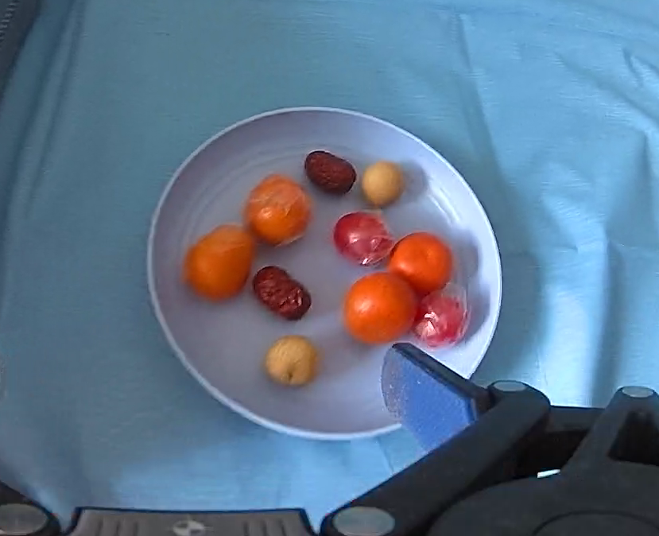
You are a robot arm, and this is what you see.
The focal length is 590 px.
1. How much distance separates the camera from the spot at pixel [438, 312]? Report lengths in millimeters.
~299mm
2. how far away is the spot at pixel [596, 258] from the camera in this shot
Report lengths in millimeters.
~350mm
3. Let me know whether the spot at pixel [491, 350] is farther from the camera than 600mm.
No
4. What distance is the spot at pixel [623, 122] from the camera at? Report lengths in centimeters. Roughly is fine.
~42cm
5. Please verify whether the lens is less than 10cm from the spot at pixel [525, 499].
Yes
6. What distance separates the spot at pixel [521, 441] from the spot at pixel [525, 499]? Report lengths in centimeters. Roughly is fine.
~2cm
